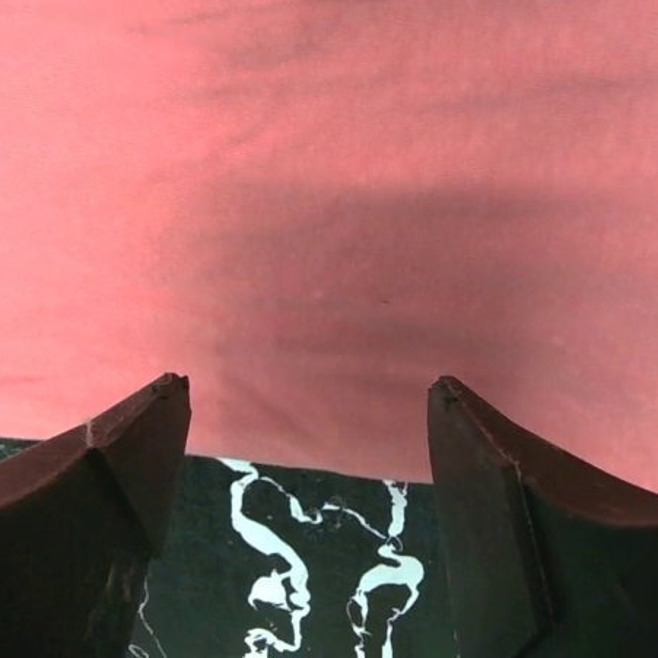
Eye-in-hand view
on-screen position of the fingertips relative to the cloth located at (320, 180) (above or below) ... below
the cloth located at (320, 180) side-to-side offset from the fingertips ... right by 0.004 meters
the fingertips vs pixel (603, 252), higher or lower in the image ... lower
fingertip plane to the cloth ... 0.035 meters
